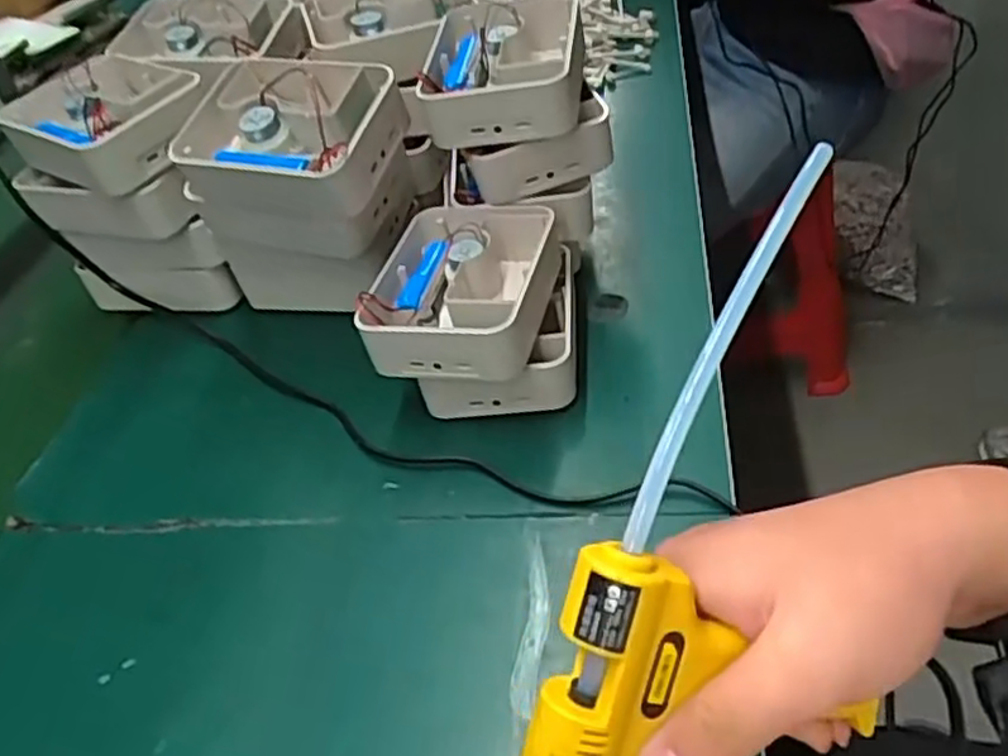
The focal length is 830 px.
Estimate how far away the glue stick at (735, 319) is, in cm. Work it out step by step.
Edge pixels: (821, 142), (623, 549)
Actual span ≈ 16.0 cm
Apparent span = √((821 - 623)² + (549 - 142)²) = 453 px
Distance = focal length · actual span / apparent span = 830 · 16.0 / 453 = 29.3 cm
